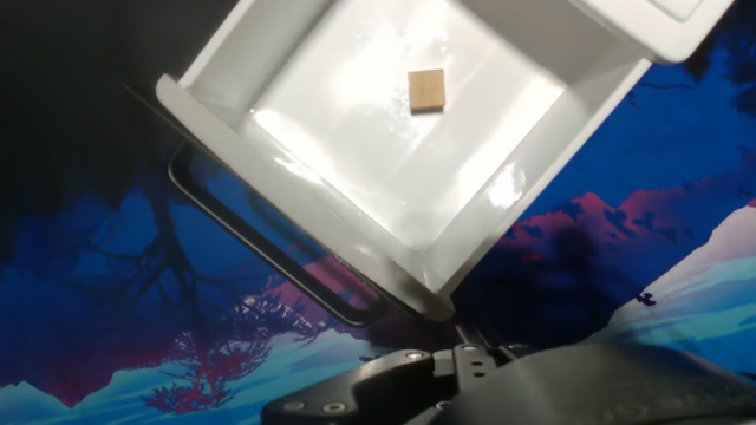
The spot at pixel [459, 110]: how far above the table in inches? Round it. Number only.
4

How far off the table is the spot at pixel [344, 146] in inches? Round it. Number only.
4

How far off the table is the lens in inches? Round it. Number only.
17

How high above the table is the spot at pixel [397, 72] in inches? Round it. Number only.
4

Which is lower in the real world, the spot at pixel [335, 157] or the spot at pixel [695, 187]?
spot at pixel [695, 187]

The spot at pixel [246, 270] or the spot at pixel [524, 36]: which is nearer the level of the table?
spot at pixel [246, 270]

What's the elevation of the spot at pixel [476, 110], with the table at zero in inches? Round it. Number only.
4

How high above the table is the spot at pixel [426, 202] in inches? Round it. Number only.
4

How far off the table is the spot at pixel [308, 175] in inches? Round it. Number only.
4

